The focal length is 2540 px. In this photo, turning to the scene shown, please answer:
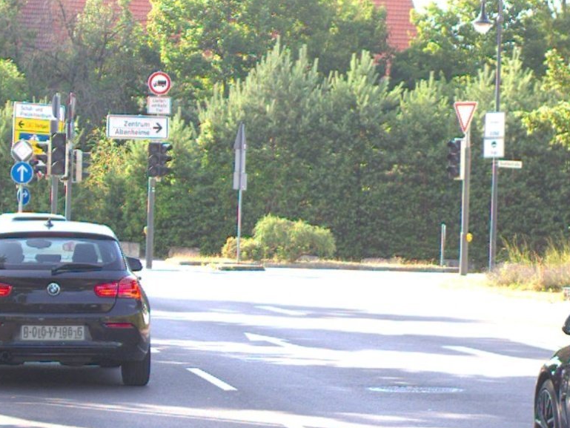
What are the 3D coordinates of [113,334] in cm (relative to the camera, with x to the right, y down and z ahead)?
(-141, 99, 2082)

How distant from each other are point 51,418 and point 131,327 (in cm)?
224

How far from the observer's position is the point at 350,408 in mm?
20351

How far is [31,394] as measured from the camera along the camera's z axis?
21.0 metres

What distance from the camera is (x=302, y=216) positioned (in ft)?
245

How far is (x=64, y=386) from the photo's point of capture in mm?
21899

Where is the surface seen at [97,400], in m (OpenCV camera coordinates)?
(-1.51, 1.49, 20.35)

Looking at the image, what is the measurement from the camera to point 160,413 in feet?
63.5

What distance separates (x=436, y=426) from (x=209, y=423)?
65.6 inches

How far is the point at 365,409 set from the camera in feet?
65.7

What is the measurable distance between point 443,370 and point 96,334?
5.37 meters

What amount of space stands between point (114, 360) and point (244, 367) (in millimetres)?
4084

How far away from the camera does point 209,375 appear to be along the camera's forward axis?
24.0 m

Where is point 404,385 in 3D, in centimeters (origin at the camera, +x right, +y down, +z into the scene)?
(108, 154, 2302)

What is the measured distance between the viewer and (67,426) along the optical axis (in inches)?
707

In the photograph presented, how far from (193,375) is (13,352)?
3109mm

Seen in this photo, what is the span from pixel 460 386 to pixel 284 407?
3.12 meters

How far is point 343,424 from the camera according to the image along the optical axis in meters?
18.7
